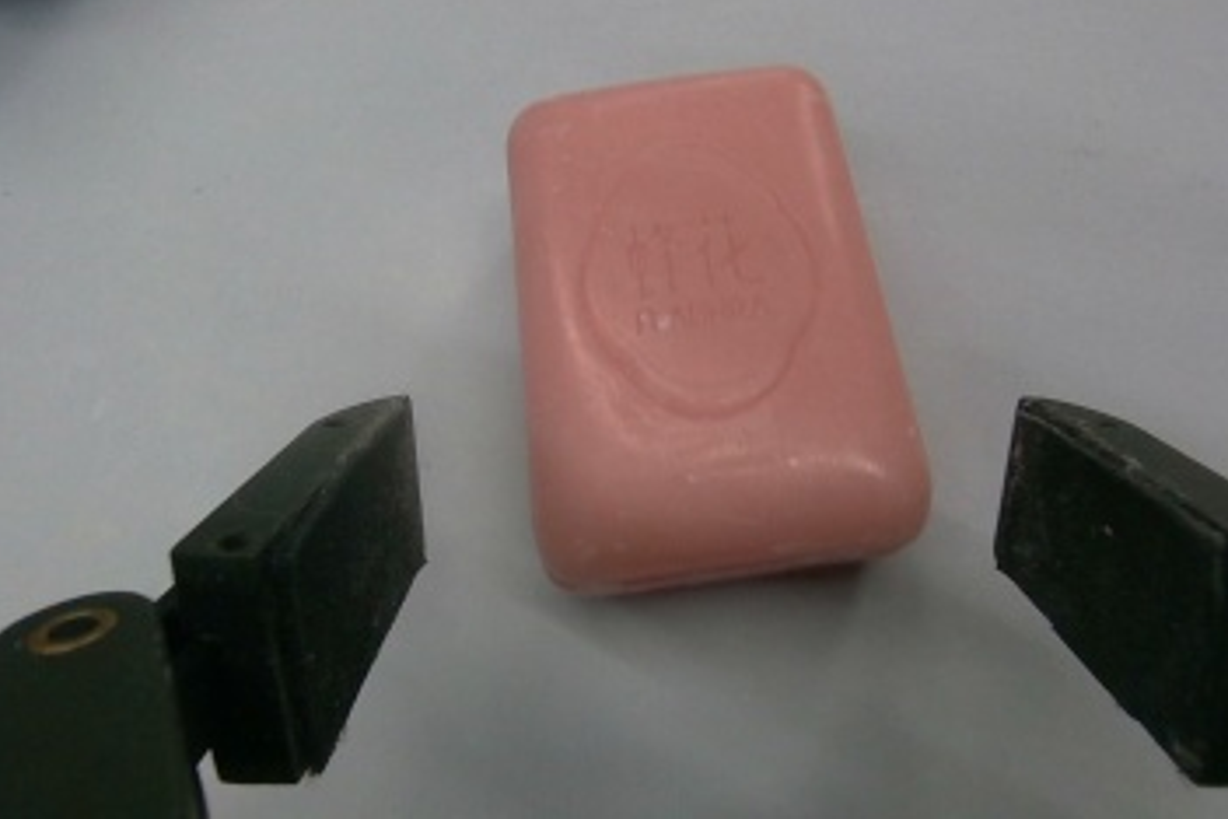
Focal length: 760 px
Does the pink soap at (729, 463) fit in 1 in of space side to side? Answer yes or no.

No.

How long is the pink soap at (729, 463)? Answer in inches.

Best guess, 2.9 in.

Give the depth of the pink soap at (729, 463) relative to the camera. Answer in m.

Estimated at 0.096 m.

